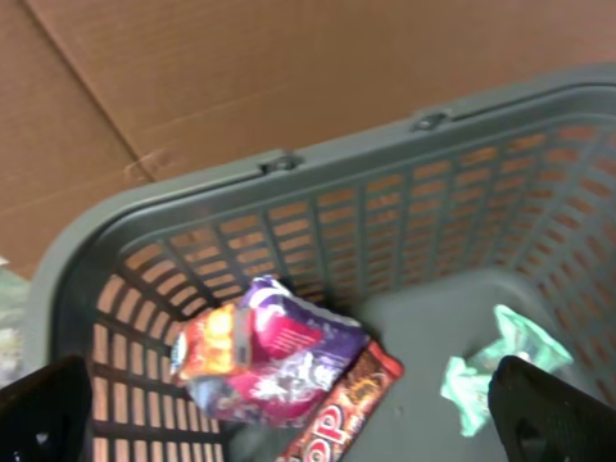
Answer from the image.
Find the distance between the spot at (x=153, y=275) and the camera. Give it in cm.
31.4 cm.
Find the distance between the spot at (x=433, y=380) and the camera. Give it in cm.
42.2 cm.
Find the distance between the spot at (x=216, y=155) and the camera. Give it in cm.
42.3 cm.
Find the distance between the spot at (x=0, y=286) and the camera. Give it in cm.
51.5 cm.
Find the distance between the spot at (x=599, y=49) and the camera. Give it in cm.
44.4 cm.
